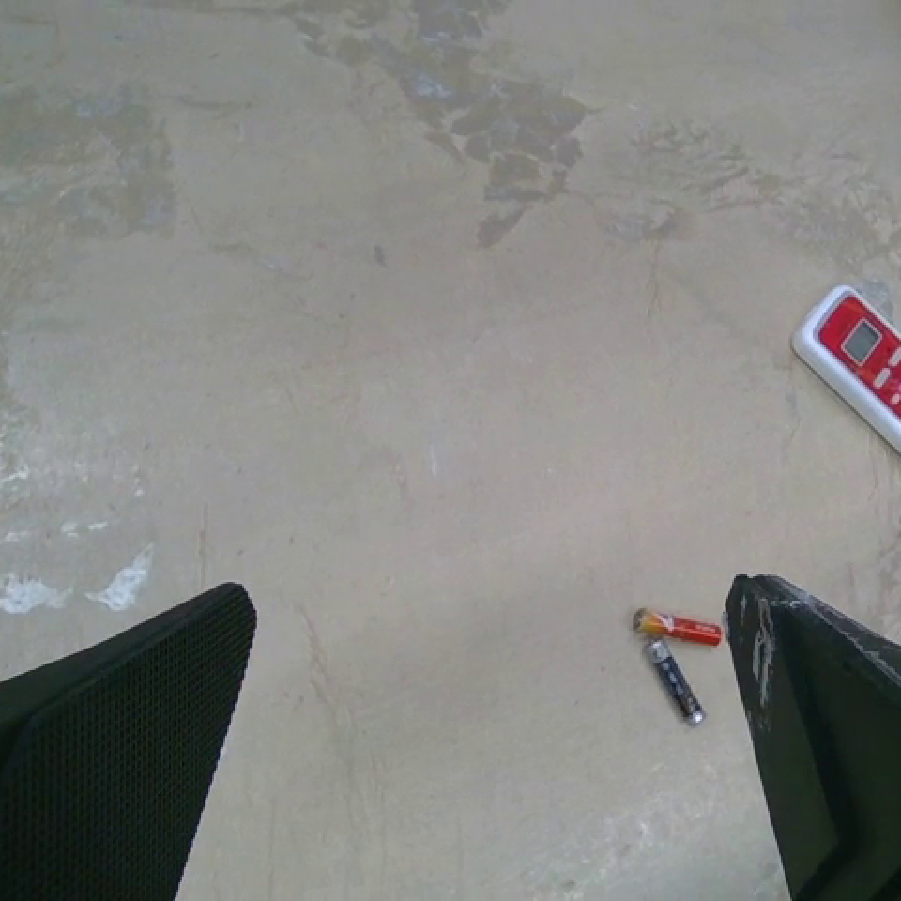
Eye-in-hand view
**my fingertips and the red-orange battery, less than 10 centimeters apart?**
No.

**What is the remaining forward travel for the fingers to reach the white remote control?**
26.0 centimeters.

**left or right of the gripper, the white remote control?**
Right.

